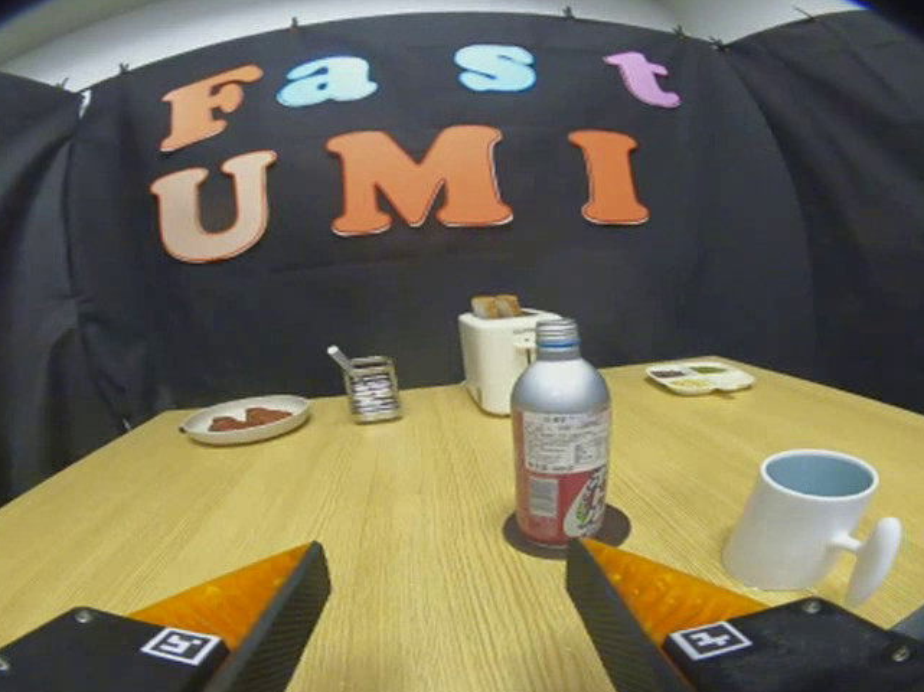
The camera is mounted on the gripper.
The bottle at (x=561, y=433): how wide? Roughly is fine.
That'd be about 6 centimeters.
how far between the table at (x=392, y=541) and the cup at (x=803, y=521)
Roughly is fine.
My estimate is 27 centimeters.
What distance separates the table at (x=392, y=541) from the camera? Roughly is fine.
Around 33 centimeters.
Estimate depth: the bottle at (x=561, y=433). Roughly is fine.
Maybe 27 centimeters.
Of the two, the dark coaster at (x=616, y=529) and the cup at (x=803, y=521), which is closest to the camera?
The cup is closer.
